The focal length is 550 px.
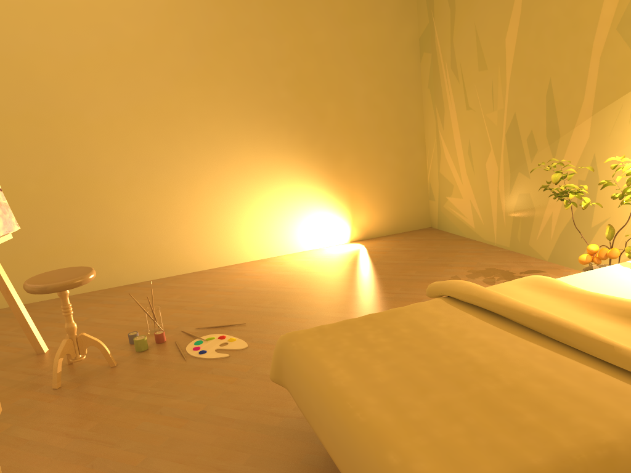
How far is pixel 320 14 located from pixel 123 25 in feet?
5.38

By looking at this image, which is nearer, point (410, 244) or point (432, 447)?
point (432, 447)

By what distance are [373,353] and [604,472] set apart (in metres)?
0.78

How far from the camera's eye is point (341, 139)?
501 centimetres

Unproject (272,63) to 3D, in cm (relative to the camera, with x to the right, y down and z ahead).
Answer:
(-37, -148, 468)

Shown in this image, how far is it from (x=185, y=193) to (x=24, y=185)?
1213 mm

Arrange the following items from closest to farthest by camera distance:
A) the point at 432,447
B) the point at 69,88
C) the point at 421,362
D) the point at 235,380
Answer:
the point at 432,447, the point at 421,362, the point at 235,380, the point at 69,88

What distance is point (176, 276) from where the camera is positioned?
4671 mm

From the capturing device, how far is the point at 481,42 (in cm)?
426

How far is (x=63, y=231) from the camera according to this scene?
4.36 m

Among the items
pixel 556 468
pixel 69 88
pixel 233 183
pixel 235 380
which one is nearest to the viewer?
pixel 556 468

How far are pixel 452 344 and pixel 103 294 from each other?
11.0 feet

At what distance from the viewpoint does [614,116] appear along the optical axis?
3242 mm

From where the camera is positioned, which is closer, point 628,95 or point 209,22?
point 628,95

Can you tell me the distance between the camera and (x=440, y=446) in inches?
51.0

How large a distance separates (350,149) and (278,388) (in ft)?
9.73

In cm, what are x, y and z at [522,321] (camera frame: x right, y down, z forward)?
(71, 29, 187)

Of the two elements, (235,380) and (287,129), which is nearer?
(235,380)

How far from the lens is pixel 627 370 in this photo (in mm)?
1557

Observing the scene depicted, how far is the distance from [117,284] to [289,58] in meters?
2.42

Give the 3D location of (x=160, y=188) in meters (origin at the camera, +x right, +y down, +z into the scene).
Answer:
(-1.29, -0.40, 4.55)

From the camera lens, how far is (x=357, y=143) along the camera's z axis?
5.07 meters

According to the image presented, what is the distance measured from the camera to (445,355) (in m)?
1.76
